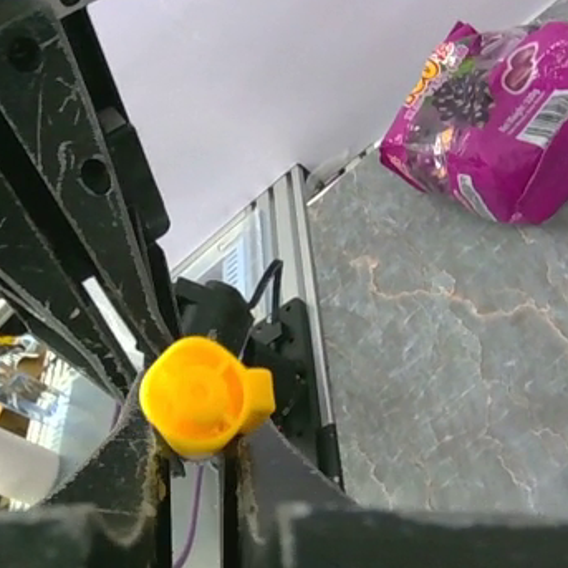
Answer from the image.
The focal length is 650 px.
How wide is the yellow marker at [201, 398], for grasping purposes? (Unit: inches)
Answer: 0.6 in.
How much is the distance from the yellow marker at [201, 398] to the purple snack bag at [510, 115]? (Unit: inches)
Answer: 16.9 in.
